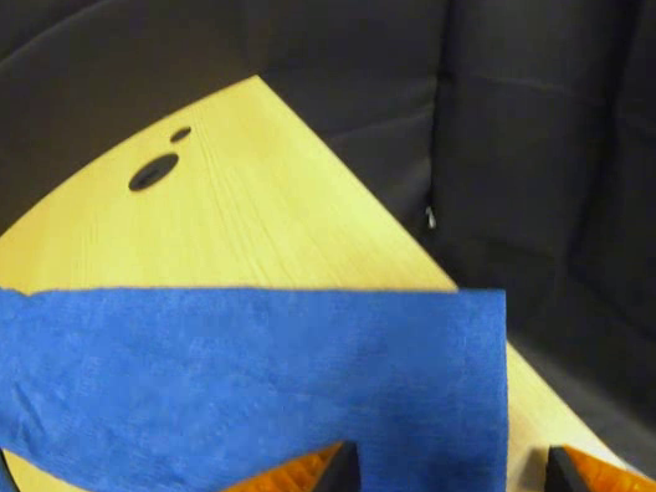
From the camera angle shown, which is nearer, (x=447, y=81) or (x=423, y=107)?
(x=447, y=81)

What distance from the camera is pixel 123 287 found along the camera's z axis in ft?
0.813

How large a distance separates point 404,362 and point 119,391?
16.4 centimetres

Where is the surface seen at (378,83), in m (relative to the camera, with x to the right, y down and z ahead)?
(0.058, -0.281, 0.560)

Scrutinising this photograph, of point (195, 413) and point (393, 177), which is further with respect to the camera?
point (393, 177)

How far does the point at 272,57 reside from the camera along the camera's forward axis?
464 millimetres

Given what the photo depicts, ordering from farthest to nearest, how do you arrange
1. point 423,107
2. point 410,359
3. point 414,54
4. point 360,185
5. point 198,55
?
point 423,107 → point 414,54 → point 198,55 → point 360,185 → point 410,359

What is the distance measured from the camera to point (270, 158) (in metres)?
0.300

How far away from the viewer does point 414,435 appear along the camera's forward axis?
0.135 m

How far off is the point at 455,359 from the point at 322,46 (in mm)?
489

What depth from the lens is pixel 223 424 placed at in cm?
16.3

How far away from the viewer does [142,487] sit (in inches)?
5.74

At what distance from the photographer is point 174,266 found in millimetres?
245

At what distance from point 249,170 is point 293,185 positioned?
0.053 metres

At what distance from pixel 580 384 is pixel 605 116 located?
62.3cm

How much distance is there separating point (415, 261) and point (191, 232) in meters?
0.155

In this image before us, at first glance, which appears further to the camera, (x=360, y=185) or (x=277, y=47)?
(x=277, y=47)

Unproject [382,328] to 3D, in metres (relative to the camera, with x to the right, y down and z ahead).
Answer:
(0.023, 0.041, 0.170)

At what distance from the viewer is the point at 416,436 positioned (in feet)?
0.440

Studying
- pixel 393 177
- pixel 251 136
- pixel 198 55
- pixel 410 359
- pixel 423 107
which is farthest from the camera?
pixel 393 177

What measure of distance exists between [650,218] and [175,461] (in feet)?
1.767

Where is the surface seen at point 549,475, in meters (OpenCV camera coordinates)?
(0.074, 0.094, 0.103)

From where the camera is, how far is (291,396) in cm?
16.3
